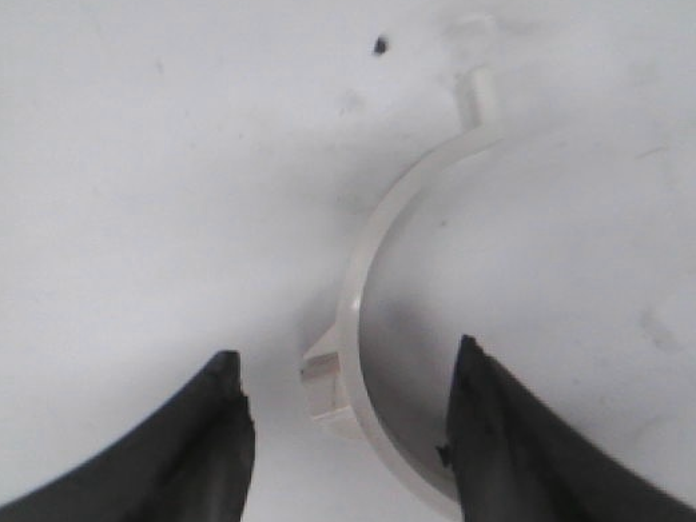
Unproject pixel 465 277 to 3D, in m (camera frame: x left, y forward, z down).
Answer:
(-0.033, 0.186, 0.005)

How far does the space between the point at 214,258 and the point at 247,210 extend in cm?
1.6

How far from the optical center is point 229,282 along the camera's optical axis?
18.4cm

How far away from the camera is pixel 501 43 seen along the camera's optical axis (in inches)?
7.06

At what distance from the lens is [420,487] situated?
172mm

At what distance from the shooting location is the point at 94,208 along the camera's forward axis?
0.596 feet

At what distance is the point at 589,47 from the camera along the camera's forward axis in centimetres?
18.1

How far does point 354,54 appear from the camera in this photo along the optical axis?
179 millimetres

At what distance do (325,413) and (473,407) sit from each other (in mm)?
69

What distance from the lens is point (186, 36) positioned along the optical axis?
0.18 meters

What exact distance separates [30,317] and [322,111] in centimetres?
9.9

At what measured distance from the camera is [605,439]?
7.52 inches

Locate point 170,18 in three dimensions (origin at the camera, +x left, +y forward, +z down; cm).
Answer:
(4.8, 17.7, -6.6)

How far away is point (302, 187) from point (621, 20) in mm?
100

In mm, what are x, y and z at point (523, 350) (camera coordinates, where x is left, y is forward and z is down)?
(-50, 188, 26)

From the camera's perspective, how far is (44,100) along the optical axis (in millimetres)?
179

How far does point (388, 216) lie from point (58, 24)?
0.10m

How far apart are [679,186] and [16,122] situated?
7.26 inches
